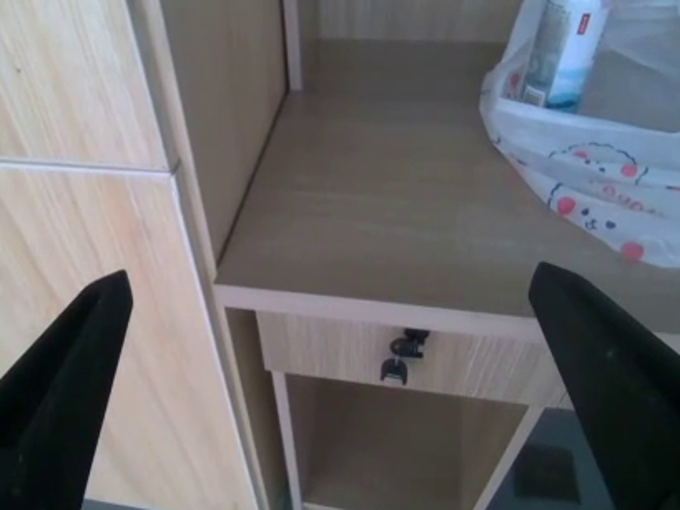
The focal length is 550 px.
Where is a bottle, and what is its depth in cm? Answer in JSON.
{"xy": [561, 52], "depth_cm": 46.3}
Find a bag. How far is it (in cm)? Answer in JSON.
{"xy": [670, 168], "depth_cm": 41.5}
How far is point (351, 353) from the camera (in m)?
0.513
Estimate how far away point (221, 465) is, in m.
0.763
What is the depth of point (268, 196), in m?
0.536
